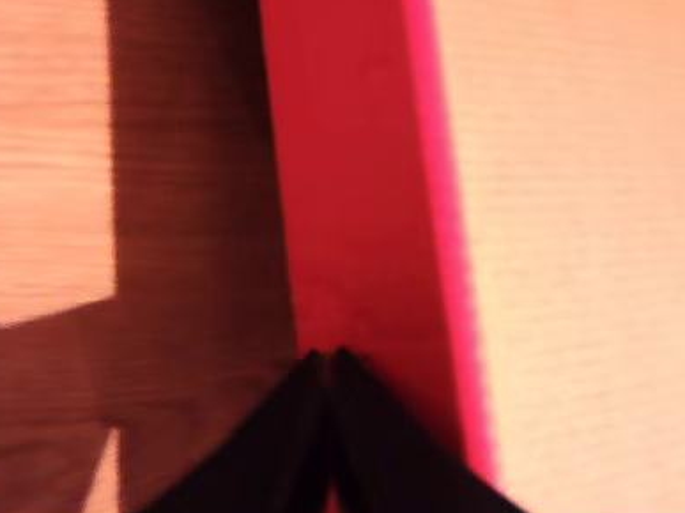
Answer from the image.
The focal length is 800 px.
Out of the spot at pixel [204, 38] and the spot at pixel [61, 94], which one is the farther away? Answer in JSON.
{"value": "spot at pixel [204, 38]"}
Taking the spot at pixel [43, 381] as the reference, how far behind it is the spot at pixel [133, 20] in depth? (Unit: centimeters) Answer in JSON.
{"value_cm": 3.0}
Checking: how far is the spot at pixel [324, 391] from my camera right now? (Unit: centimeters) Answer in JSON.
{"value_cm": 11.8}
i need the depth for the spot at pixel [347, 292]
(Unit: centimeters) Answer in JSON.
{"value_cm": 13.3}
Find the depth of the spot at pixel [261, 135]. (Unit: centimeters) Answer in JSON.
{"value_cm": 21.3}
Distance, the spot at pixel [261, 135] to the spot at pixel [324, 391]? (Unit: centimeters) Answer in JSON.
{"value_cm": 11.0}
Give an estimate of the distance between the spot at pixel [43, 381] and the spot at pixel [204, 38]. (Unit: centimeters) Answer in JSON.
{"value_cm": 9.5}
